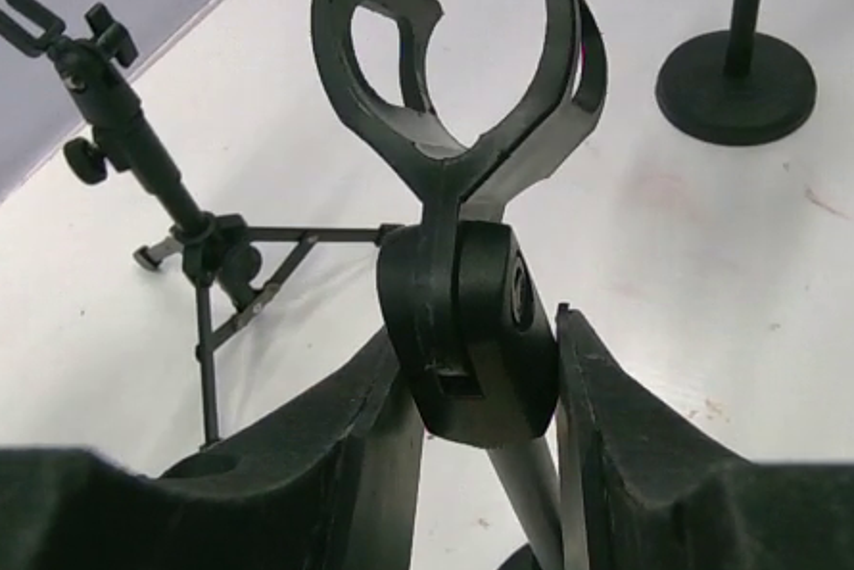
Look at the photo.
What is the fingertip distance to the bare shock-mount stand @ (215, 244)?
Around 290 millimeters.
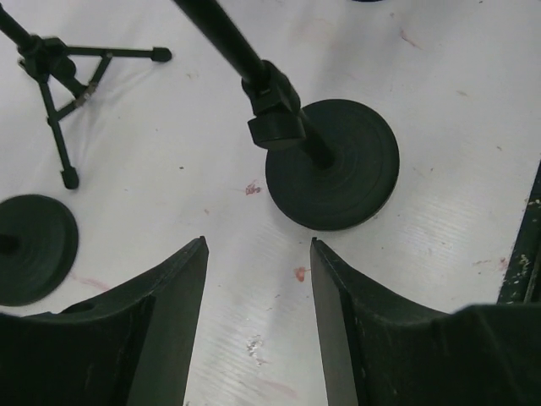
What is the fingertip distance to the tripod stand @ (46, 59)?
Around 286 millimeters.
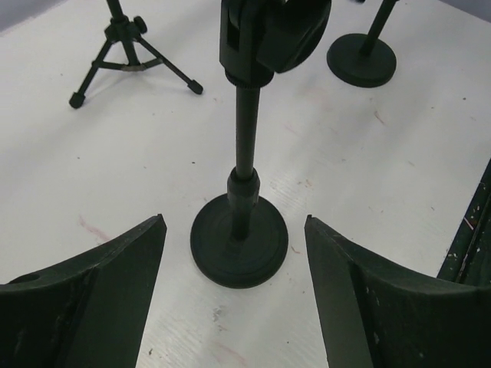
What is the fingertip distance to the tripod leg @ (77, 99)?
Around 369 millimeters.
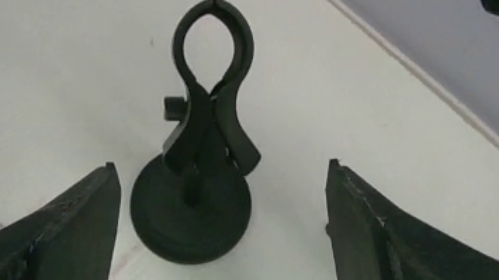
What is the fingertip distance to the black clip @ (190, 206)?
Around 353 millimeters.
